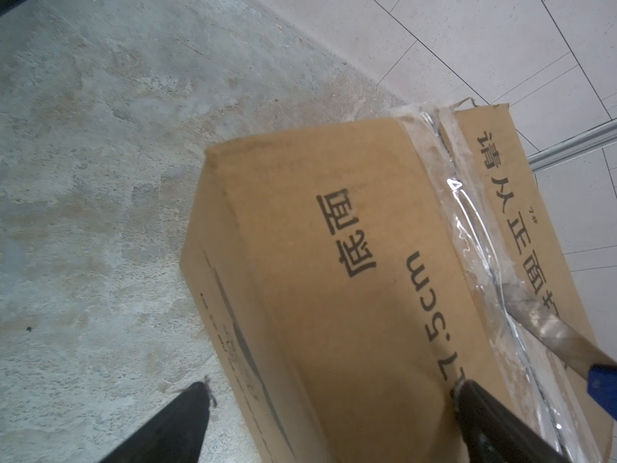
Q1. Which image half, left or right, should the arm drop a lid in so it shares a side with the blade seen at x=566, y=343?
A1. right

Q2. Poking the blade so it moves toward the image's vertical centre line: left or right side?
A2. right

